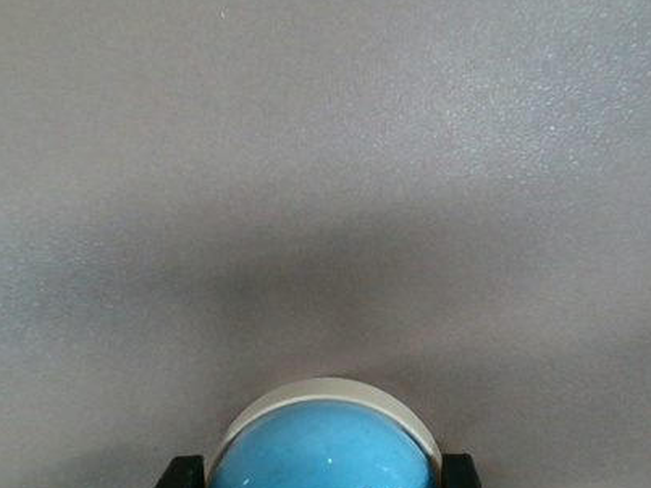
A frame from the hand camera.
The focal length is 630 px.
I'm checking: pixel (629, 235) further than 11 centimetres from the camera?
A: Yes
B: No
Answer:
A
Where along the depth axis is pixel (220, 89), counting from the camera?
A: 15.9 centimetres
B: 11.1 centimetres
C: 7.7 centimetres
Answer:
A
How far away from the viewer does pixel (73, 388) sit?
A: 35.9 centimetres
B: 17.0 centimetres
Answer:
B
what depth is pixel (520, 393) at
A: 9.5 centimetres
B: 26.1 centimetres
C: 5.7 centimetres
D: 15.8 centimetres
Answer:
D
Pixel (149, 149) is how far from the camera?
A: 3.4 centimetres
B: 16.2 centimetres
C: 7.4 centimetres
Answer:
B
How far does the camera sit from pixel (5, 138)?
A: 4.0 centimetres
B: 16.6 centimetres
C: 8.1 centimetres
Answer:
B
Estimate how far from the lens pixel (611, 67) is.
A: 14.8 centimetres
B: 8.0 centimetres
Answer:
A
